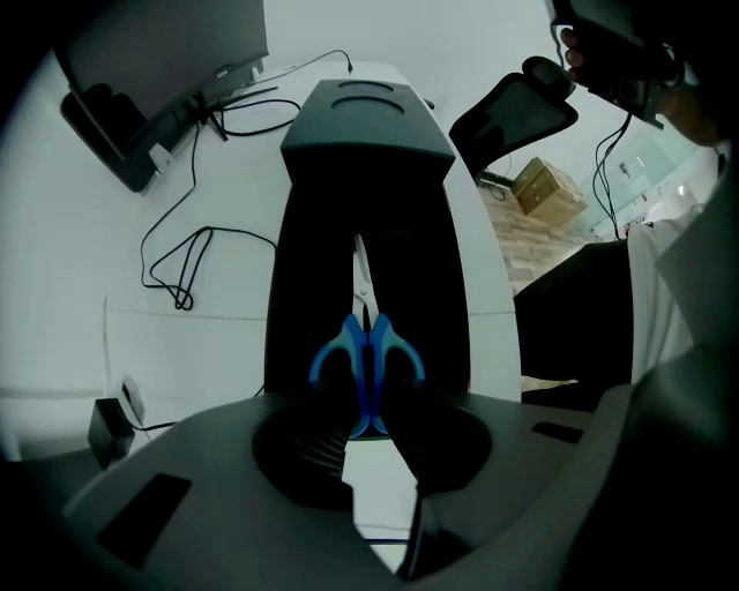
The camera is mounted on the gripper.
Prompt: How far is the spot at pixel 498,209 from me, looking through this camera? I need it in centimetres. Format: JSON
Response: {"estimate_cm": 123.9}

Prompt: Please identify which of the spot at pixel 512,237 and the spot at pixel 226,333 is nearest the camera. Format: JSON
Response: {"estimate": "spot at pixel 226,333"}

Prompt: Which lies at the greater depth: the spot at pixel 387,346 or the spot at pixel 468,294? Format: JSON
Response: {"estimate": "spot at pixel 468,294"}

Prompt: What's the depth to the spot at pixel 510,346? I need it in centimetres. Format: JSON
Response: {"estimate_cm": 15.1}

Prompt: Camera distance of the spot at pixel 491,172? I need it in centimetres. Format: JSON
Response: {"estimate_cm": 122.7}

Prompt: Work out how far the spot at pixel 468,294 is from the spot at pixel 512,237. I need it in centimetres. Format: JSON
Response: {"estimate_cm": 157.3}

